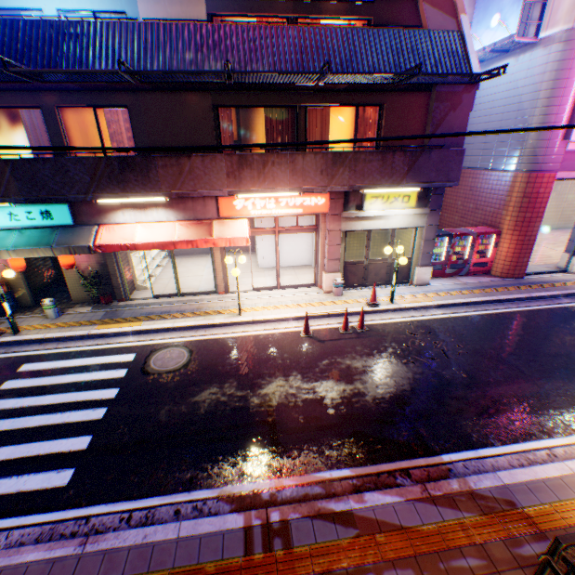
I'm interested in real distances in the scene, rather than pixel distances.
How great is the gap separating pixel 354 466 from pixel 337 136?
34.7ft

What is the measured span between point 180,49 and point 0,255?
28.3 ft

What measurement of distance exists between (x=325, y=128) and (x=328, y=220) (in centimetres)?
326

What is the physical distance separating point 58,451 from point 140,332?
4423 mm

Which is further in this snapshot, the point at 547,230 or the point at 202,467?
the point at 547,230

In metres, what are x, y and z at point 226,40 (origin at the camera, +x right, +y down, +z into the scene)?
(-1.79, -7.18, 8.53)

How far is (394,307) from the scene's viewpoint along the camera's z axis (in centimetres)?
1127

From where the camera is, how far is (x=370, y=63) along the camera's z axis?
29.3 ft

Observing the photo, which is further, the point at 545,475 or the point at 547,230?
the point at 547,230

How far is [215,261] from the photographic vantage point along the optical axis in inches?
470

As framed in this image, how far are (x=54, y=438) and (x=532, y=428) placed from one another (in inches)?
409

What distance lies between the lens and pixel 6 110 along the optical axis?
9220 millimetres

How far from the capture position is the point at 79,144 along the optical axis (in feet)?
32.4

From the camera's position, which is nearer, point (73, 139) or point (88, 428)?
point (88, 428)

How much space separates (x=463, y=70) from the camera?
9.28 metres

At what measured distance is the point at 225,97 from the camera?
9552mm

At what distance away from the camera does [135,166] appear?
8810 millimetres

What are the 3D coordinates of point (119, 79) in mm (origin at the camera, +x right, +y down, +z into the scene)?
(-4403, -5448, 7658)

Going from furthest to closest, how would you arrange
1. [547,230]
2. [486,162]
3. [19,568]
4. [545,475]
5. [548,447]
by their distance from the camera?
[547,230] → [486,162] → [548,447] → [545,475] → [19,568]

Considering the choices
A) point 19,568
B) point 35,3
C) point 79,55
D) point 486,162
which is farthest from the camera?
point 486,162

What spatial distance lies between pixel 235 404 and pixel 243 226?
6173mm

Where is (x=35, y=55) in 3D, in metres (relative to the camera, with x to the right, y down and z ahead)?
(-6.74, -6.22, 7.80)

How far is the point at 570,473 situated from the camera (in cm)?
542
